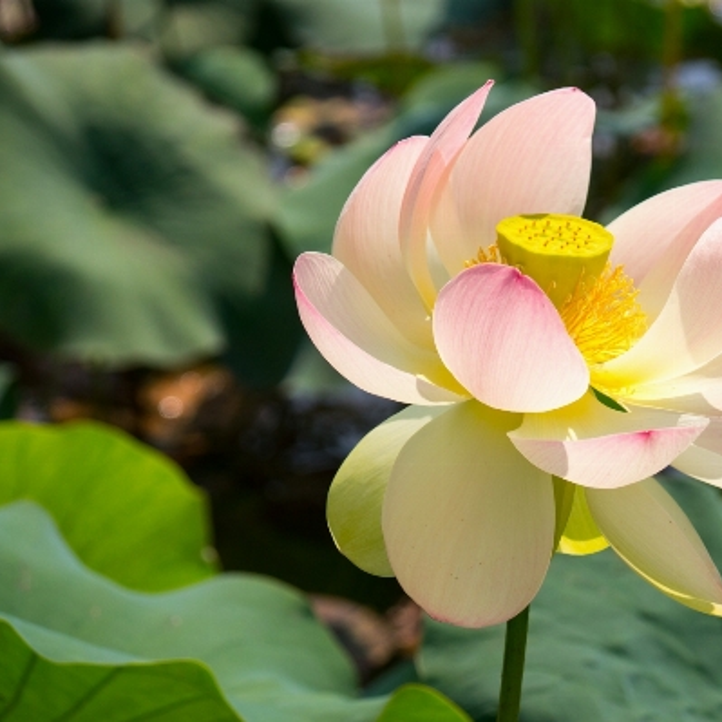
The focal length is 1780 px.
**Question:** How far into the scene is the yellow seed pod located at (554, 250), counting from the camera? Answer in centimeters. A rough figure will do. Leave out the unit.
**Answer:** 58

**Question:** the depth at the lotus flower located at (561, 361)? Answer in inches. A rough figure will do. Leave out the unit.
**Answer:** 21

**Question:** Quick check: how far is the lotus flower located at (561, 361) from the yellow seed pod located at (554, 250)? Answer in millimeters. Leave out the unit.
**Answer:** 64

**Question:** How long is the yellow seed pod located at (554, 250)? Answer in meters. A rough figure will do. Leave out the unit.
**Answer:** 0.04

